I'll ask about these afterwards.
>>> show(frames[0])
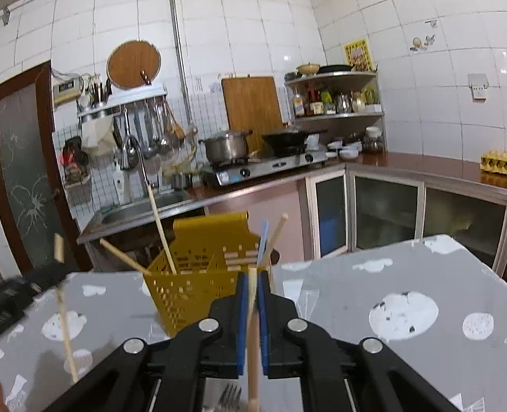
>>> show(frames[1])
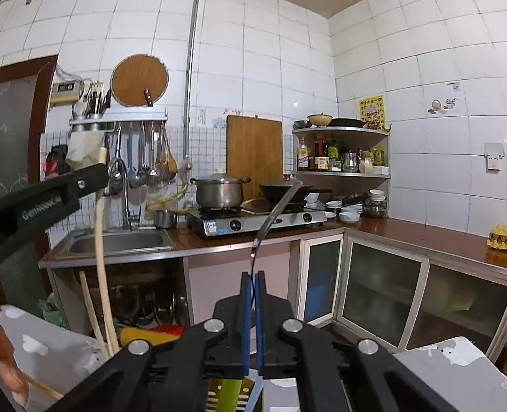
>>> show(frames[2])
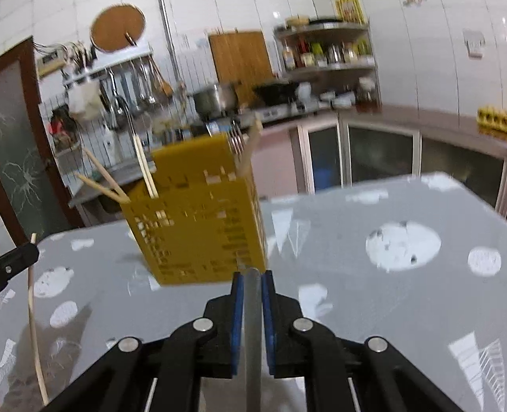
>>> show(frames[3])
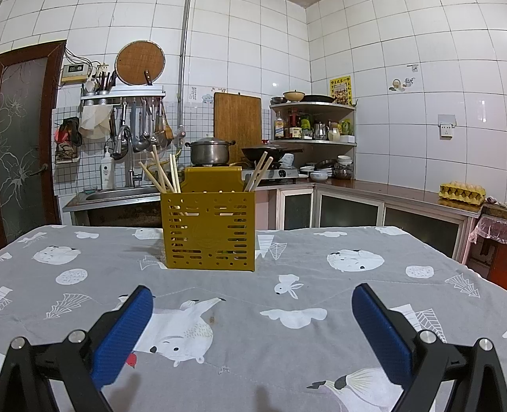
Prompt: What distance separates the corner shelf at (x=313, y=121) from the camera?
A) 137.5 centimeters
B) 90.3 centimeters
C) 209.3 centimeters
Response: C

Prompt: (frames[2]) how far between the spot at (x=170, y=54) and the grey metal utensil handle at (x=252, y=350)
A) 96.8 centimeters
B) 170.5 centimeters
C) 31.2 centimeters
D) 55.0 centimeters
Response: B

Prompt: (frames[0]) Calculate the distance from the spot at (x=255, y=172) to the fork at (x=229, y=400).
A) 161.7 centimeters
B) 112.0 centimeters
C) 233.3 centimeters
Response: B

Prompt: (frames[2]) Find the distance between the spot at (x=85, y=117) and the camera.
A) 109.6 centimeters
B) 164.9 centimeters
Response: A

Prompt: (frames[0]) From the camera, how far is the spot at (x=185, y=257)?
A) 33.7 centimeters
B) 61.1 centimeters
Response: A

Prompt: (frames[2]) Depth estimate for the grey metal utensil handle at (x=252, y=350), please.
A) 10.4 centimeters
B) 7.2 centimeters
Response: A

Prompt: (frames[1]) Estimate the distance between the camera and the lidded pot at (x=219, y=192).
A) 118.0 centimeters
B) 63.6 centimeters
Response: A

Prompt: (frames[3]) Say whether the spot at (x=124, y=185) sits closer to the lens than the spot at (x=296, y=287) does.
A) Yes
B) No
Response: B

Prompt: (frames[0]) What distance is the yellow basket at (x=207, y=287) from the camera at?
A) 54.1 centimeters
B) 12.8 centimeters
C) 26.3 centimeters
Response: C

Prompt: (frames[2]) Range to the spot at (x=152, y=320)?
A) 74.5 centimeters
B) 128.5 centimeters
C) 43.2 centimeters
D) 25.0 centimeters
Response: D

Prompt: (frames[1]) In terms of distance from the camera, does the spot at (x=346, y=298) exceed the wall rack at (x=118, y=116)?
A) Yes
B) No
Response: A

